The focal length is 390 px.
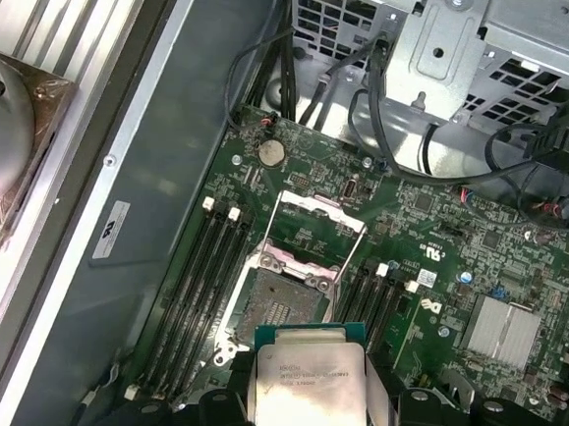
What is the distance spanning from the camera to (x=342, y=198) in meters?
0.299

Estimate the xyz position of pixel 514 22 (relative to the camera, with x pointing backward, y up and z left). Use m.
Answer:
(-0.224, 0.111, -0.134)

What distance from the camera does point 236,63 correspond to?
0.268 m

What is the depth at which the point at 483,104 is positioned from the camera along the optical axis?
29.1 cm

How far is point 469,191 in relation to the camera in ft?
0.924

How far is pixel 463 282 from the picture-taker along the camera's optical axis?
290 mm

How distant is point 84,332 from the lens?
0.683ft

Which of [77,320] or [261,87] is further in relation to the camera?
[261,87]

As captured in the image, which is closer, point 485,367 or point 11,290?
point 485,367

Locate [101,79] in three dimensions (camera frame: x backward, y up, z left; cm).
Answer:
(-33.8, 11.5, 15.8)

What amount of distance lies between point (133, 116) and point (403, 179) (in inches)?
8.23

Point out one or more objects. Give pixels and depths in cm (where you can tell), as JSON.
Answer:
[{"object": "thin silver-framed cpu cover", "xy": [316, 205]}, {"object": "green motherboard", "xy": [449, 242], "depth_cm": 29.5}]

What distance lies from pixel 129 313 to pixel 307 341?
164 millimetres

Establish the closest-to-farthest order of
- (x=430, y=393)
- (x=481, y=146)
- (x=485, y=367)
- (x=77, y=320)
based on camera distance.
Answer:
(x=430, y=393)
(x=77, y=320)
(x=485, y=367)
(x=481, y=146)

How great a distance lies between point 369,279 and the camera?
29.0 cm

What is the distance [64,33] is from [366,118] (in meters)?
0.274

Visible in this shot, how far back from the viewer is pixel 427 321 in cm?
29.0

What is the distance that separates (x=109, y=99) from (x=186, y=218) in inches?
5.89
